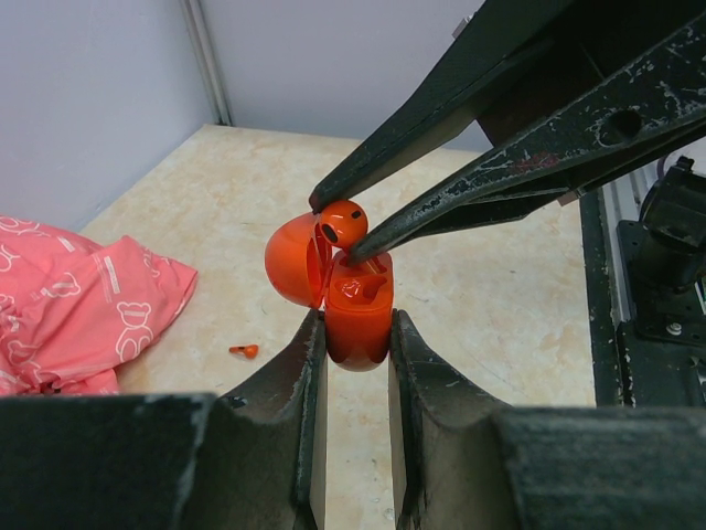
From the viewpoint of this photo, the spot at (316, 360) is 10.5 centimetres away.
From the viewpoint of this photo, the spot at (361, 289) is 12.7 centimetres away.
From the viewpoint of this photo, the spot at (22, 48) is 53.4 centimetres away.
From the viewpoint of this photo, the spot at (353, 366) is 12.7 centimetres away.
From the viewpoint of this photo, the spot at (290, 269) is 11.8 centimetres away.
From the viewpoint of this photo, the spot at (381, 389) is 42.7 centimetres away.
